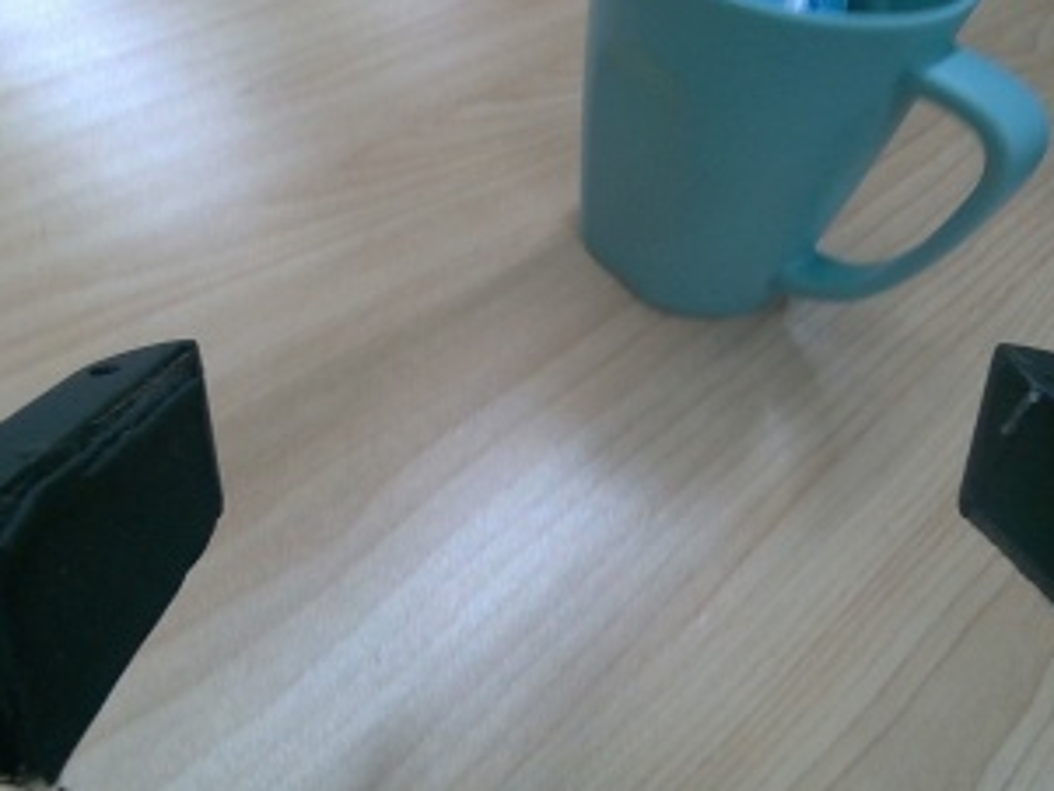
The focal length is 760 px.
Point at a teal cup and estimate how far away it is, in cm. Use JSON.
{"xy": [751, 96], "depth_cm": 16.2}
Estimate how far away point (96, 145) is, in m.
0.254
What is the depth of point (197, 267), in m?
0.227
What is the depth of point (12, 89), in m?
0.266
